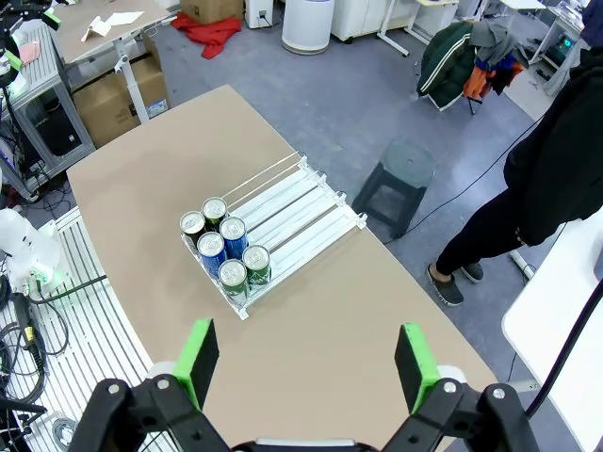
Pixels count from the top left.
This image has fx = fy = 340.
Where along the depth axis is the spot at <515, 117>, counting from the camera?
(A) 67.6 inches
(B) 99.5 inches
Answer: (B) 99.5 inches
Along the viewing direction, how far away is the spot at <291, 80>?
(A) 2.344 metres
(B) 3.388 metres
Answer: (A) 2.344 metres
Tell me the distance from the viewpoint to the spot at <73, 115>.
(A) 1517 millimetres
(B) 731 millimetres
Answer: (A) 1517 millimetres
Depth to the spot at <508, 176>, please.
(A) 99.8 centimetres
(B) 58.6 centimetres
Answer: (A) 99.8 centimetres
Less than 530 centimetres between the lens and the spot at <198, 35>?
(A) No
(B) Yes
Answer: (B) Yes
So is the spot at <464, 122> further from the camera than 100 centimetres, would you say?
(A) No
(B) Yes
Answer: (B) Yes
